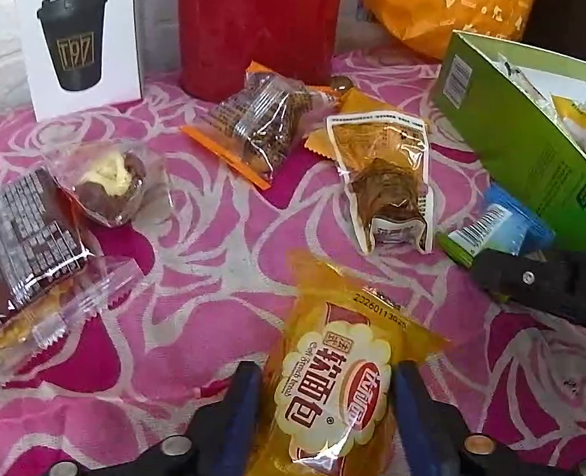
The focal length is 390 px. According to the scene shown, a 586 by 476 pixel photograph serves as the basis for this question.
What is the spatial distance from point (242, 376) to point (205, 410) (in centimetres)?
1.9

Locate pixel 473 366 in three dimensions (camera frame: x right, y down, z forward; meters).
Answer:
(0.078, 0.055, 0.151)

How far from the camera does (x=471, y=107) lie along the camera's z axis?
0.848ft

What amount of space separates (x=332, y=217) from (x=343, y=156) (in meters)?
0.039

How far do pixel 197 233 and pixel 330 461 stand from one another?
0.127 meters

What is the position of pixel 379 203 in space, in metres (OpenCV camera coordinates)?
(0.042, -0.017, 0.186)

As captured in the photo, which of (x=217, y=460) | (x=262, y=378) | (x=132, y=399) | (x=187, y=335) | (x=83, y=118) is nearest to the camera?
(x=217, y=460)

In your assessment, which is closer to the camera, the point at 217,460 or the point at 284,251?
the point at 217,460

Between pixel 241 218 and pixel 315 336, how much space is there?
3.83 inches

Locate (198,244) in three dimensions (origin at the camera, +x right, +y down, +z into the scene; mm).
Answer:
(-45, 3, 185)

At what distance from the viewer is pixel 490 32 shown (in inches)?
13.59

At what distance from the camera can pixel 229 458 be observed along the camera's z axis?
0.075m

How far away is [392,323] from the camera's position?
123mm

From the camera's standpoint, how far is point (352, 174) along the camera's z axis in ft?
0.701

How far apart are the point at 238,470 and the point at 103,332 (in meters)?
0.102

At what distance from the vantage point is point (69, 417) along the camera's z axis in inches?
4.89

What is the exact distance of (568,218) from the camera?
7.25 inches

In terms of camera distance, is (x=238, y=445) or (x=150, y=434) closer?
(x=238, y=445)

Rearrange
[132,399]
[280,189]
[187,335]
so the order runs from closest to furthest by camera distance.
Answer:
[132,399] < [187,335] < [280,189]

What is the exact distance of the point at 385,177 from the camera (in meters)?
0.197

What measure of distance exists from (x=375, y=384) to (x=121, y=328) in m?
0.108

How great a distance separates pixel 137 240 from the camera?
0.604 ft

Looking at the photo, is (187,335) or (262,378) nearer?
(262,378)
